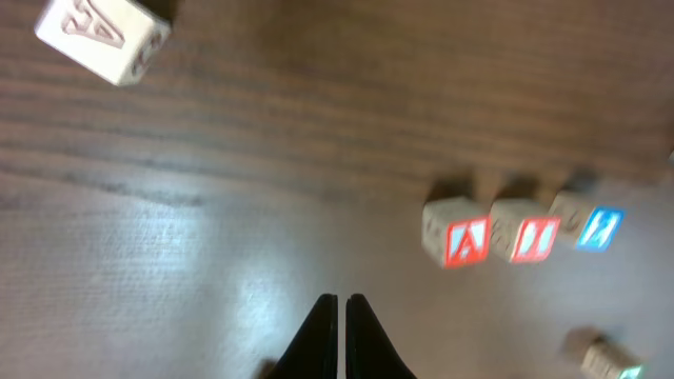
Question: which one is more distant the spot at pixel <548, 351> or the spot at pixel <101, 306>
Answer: The spot at pixel <548, 351>.

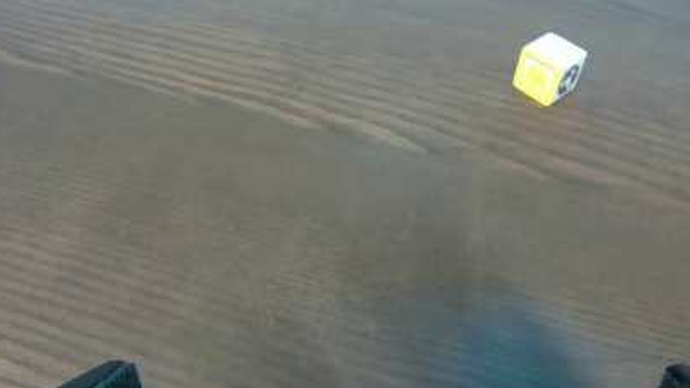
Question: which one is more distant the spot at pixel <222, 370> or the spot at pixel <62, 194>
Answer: The spot at pixel <62, 194>.

